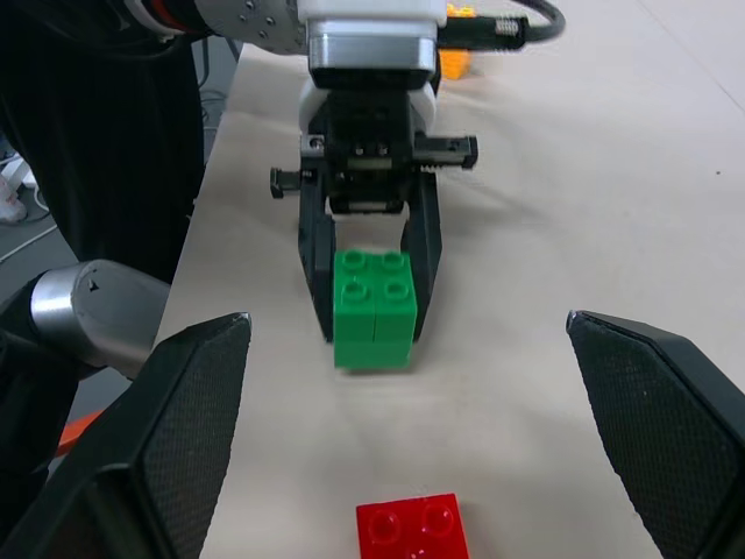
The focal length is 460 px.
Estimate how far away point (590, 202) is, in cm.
27.0
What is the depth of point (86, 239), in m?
0.772
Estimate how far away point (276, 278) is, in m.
0.230
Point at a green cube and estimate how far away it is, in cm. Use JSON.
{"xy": [381, 308], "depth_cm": 17.2}
